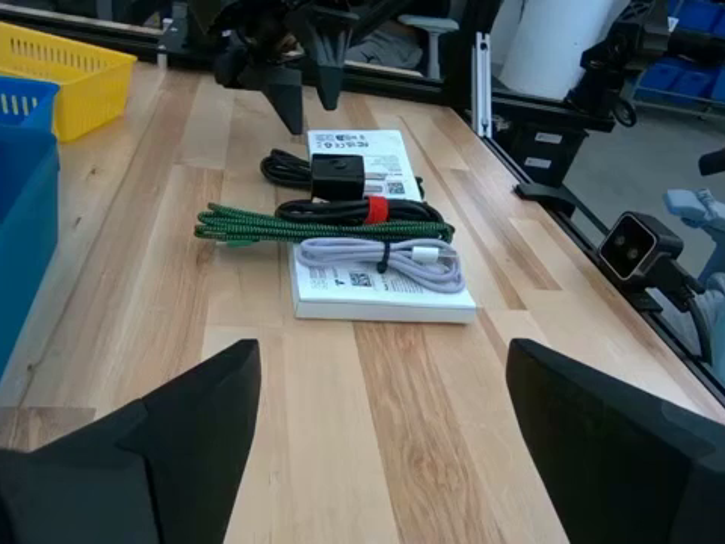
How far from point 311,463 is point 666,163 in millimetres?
3946

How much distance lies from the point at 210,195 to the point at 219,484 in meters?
0.371

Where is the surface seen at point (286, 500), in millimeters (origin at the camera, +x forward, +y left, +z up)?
(221, 35, -105)

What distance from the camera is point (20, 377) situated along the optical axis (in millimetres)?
237

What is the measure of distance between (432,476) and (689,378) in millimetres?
237

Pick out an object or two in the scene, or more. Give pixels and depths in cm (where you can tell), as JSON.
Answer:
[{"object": "black square adapter", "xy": [340, 166], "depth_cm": 39.0}, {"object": "pale grey coiled cable", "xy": [417, 260]}, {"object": "green-and-black braided cable", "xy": [310, 228]}]

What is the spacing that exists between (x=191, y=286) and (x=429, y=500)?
197mm

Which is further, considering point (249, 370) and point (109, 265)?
point (109, 265)

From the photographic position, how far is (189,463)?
0.068m

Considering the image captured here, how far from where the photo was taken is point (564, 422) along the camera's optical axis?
0.085 metres

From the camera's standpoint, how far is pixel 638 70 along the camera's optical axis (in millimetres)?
808

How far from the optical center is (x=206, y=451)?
0.074 metres

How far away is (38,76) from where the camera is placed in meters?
0.503

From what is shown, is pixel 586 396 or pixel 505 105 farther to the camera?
pixel 505 105

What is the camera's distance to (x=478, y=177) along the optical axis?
1.952 feet

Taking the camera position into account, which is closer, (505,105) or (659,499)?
(659,499)

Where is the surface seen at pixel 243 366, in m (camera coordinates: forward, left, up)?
(0.091, 0.022, -0.018)

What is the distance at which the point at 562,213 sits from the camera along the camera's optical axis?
1.825 feet
